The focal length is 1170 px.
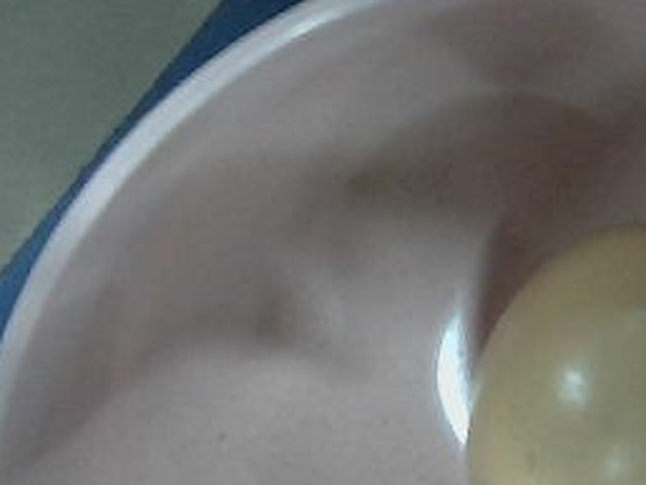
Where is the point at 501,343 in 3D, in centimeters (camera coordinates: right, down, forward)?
(2.6, 1.5, 17.3)

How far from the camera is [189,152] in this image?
0.457 ft

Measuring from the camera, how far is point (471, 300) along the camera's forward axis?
193 mm

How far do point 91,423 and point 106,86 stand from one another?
2.68 inches

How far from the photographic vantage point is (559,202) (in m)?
0.186

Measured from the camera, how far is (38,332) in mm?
141

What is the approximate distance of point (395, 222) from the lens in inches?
7.34

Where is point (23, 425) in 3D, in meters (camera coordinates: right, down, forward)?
(-0.034, 0.021, 0.147)

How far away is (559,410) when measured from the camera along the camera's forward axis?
0.162m

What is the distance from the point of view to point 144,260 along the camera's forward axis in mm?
151

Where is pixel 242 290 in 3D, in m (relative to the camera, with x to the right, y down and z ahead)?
(-0.011, 0.007, 0.176)

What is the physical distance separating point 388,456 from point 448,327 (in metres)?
0.024

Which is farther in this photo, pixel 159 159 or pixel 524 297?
pixel 524 297

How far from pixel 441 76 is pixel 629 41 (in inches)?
1.07

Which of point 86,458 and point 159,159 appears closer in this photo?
point 159,159

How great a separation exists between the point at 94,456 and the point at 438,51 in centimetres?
6.9

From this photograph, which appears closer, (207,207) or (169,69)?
(207,207)

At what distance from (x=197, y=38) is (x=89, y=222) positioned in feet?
0.239

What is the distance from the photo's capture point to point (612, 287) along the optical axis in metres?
0.165

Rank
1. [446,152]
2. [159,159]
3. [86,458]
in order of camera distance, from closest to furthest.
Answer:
[159,159], [86,458], [446,152]

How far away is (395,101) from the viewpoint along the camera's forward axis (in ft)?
0.540

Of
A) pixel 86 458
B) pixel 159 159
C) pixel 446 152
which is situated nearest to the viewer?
pixel 159 159

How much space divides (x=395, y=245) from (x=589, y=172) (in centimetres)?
3.3
